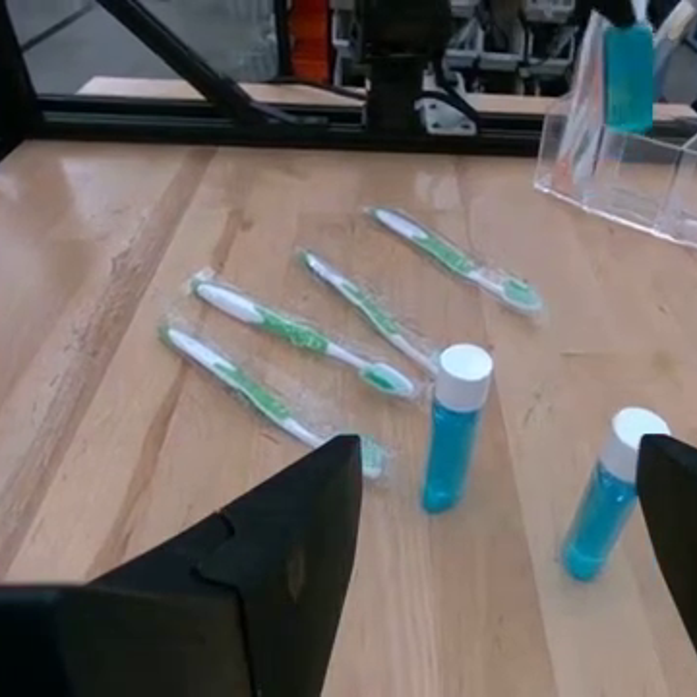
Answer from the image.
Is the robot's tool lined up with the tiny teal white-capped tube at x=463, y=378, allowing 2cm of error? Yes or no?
No
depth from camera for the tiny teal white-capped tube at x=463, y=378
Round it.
26cm
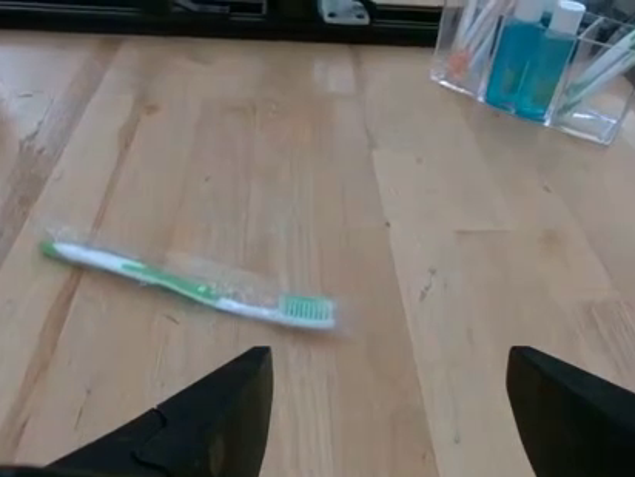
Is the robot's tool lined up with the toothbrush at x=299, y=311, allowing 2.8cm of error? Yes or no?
No
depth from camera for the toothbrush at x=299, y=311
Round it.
27cm
